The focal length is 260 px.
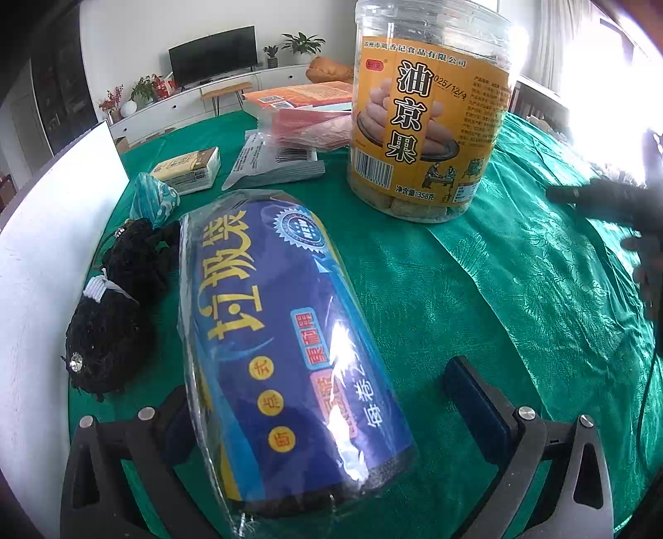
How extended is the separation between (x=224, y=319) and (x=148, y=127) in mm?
2925

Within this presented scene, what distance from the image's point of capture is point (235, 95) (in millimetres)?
1821

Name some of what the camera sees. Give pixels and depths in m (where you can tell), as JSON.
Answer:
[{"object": "tissue pack", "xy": [191, 166], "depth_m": 0.183}, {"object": "green tablecloth", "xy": [477, 290], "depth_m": 0.137}, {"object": "white board", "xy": [50, 232]}, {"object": "small blue patterned packet", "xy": [153, 199], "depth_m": 0.154}, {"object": "white packet", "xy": [274, 162], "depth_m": 0.195}, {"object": "orange label", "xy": [427, 120], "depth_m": 0.112}]

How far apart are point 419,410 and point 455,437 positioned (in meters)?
0.02

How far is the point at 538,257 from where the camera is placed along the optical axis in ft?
0.51

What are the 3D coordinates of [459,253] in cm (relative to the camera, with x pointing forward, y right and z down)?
(15.4, 8.2, -2.0)

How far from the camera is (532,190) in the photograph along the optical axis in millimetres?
216

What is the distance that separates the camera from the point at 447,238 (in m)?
0.16

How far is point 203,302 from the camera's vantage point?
0.08 metres

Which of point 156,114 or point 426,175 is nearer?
point 426,175

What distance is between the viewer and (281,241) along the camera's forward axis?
0.09 m

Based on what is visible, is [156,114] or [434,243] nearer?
[434,243]

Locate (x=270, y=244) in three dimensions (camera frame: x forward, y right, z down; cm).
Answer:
(9.0, -2.3, -1.5)

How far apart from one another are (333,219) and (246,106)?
33.8 centimetres

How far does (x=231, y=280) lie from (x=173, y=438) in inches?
2.33

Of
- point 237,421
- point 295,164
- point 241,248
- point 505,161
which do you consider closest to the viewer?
point 237,421

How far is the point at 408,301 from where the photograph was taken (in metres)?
0.13

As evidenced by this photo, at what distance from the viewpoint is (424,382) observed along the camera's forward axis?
0.11 m
